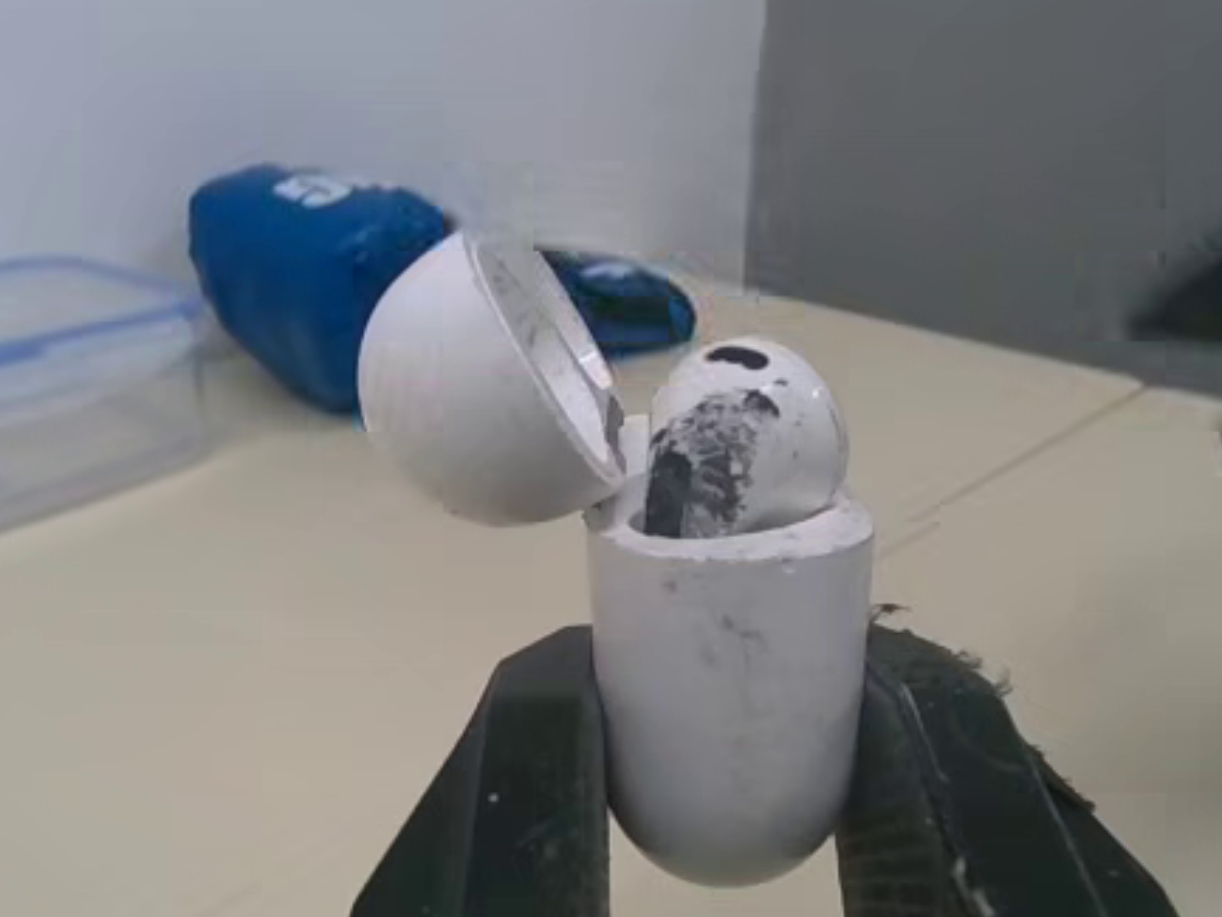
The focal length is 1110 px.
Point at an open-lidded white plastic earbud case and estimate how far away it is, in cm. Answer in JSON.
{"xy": [726, 639], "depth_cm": 7.2}
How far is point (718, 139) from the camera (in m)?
0.918
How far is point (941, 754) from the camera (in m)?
0.070
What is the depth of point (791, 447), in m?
0.074
